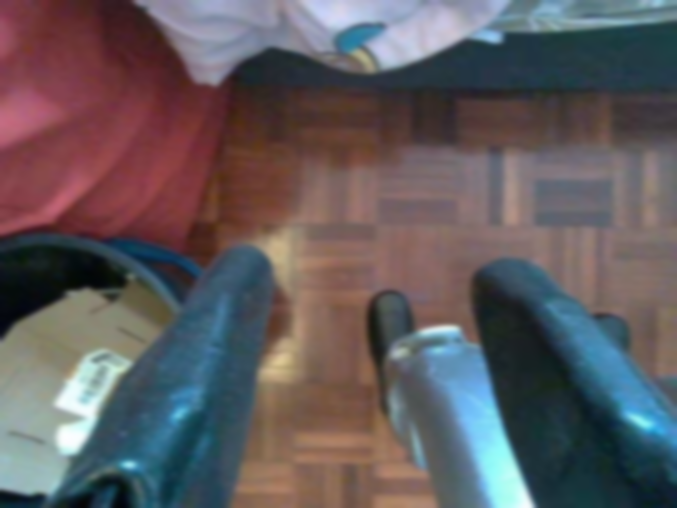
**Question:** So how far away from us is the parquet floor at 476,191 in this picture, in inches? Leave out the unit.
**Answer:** 26.0

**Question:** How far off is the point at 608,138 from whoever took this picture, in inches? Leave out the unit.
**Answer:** 26.1

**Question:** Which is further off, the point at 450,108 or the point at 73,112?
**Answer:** point at 450,108

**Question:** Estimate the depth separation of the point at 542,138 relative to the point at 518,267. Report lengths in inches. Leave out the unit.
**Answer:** 22.4

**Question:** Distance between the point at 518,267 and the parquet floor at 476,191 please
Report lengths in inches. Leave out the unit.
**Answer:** 23.8

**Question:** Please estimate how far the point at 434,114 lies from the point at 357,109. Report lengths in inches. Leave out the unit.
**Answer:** 4.8

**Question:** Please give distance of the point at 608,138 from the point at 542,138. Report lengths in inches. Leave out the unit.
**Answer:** 4.3

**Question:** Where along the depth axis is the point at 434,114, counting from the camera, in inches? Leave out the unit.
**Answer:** 25.8

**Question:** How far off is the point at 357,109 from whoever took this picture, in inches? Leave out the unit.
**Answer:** 25.8

